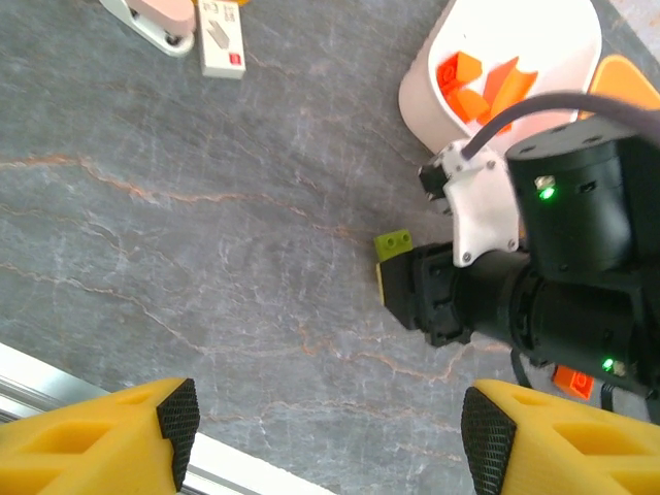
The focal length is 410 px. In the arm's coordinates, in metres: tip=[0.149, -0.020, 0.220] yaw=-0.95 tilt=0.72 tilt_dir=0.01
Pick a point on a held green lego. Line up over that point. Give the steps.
Held green lego: at (393, 245)
Going straight down, the gripper lands at: (197, 330)
Error right in the image ~ 0.156 m
Error up in the image ~ 0.065 m
Image right, in the arm's axes = (cos(yaw), sin(yaw)) = (cos(-0.95), sin(-0.95)) = (0.582, -0.813)
Image up, in the arm's axes = (-sin(yaw), cos(yaw)) = (0.813, 0.582)
Move = error right * image right + error up * image up = 0.156 * (0.582, -0.813) + 0.065 * (0.813, 0.582) = (0.144, -0.089) m
New position = tip + move = (0.149, -0.020) + (0.144, -0.089) = (0.293, -0.109) m
Length of the move = sqrt(0.144**2 + (-0.089)**2) = 0.169 m
Lined up already (within 0.02 m)? 0.169 >= 0.02, so no
